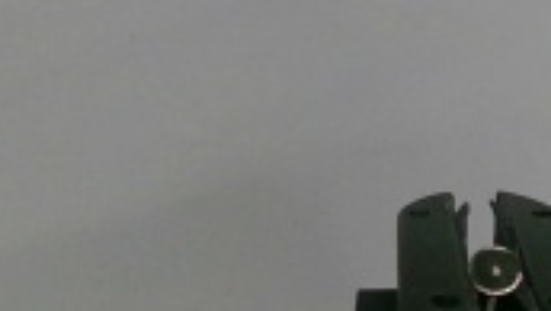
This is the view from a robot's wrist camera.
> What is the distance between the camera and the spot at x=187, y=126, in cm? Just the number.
16.6
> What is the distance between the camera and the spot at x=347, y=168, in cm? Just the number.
15.6
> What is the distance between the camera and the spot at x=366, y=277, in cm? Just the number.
14.4
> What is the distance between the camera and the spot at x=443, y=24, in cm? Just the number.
16.9
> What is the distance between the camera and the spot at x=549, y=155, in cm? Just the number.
15.0
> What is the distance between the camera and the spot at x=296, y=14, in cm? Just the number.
17.6
